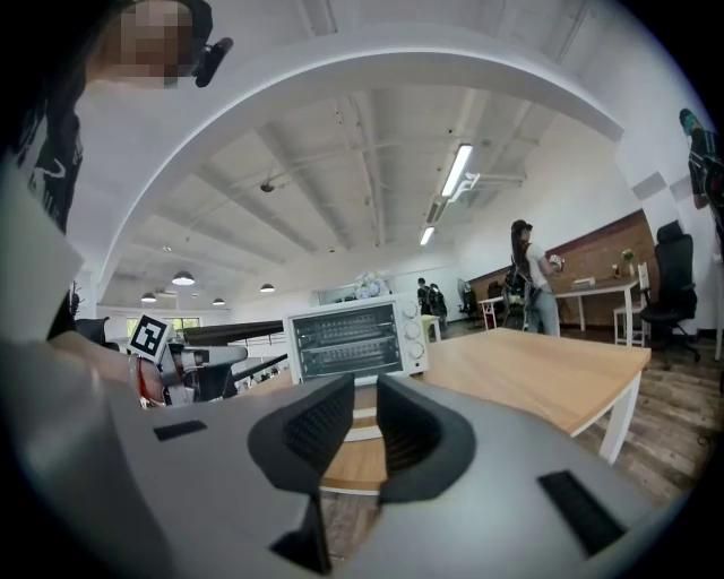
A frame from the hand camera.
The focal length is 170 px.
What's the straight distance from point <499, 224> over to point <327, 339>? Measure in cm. 473.1 cm.
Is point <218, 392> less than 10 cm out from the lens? No.
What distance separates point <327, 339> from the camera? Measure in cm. 53.2 cm.
